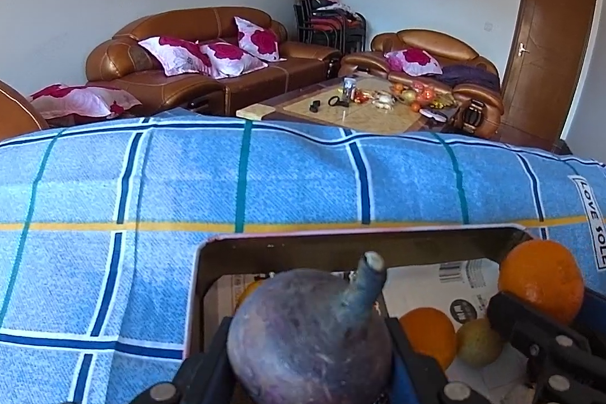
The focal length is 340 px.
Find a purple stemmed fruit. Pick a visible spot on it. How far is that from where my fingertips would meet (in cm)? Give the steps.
Where the fingertips would meet: pixel (309, 328), depth ≈ 13.1 cm
Purple stemmed fruit: pixel (308, 342), depth ≈ 8.1 cm
Forward = object depth - fingertip depth = 8.1 - 13.1 = -5.0 cm
Right of the fingertips ≈ 0.0 cm
Down from the fingertips ≈ -1.0 cm
Distance = √(forward² + right² + down²) = √((-5.0)² + 0.0² + (-1.0)²) = 5.1 cm
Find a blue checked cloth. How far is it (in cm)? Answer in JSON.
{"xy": [47, 287], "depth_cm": 16.4}
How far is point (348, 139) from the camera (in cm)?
24.8
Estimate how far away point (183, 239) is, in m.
0.195
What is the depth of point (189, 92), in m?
1.652
